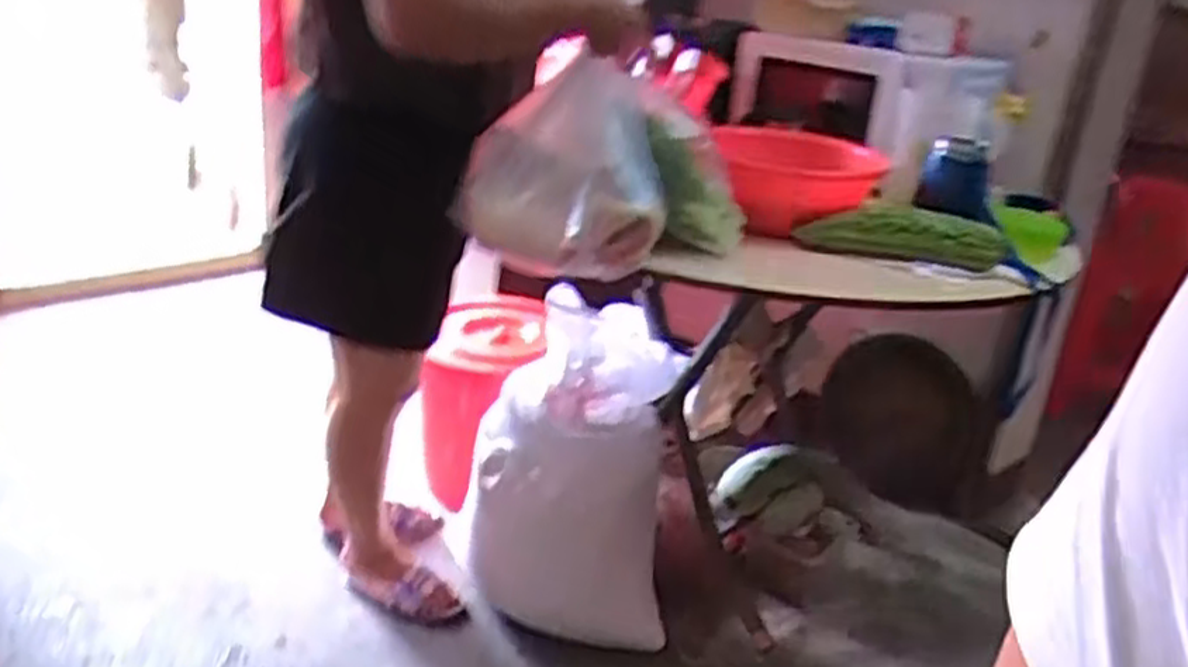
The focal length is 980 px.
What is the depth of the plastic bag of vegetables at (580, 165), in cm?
126.1
